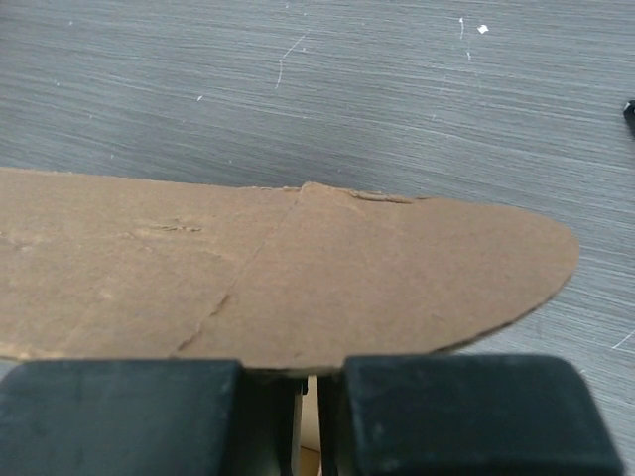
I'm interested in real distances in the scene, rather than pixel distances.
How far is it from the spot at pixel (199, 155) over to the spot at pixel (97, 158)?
12.2 centimeters

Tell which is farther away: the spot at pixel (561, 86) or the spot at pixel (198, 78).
the spot at pixel (198, 78)

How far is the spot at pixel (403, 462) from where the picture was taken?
3.0 centimeters

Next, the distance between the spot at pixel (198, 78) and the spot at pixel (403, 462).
41.4 centimeters

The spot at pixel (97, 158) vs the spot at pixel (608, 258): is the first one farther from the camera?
yes

